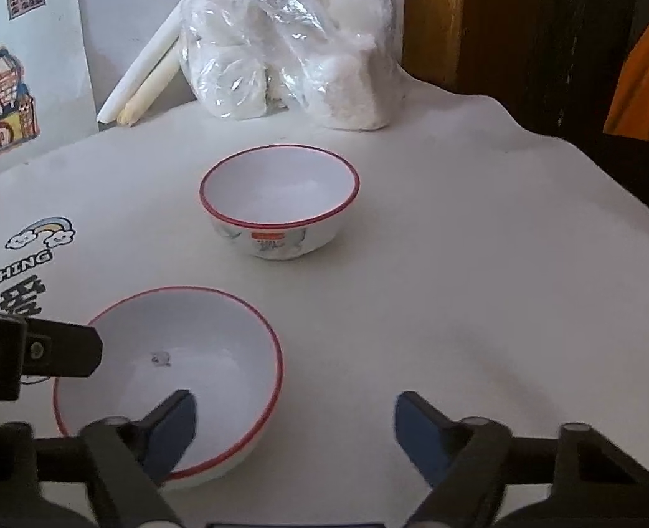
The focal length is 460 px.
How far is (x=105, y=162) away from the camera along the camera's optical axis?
1.176 feet

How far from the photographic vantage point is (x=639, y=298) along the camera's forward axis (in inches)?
9.37

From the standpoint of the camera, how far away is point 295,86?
37.2 cm

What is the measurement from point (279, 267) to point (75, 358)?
14.7cm

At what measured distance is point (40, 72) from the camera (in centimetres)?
34.2

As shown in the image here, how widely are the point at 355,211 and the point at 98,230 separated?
17.5 cm

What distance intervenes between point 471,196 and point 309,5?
0.630ft

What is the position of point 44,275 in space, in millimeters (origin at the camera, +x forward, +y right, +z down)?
(252, -176, 6)

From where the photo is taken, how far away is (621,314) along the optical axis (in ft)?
0.748

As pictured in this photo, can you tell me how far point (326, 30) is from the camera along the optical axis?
13.09 inches

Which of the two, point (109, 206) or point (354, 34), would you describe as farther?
point (354, 34)

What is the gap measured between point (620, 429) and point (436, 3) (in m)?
0.450

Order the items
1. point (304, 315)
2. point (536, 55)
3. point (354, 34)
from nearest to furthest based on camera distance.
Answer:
point (304, 315)
point (354, 34)
point (536, 55)

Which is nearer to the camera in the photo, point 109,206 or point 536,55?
point 109,206

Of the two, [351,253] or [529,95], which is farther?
[529,95]

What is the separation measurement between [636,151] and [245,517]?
0.830 m

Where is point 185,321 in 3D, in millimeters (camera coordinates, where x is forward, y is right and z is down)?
(194, -61, 25)

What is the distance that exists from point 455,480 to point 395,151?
32.1 centimetres

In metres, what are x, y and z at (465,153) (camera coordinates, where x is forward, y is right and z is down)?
(0.360, 0.117, -0.091)

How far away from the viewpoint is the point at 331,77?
1.141ft

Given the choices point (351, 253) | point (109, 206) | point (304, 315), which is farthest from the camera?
point (109, 206)

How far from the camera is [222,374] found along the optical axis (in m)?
0.197

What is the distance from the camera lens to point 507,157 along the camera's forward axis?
0.357 meters
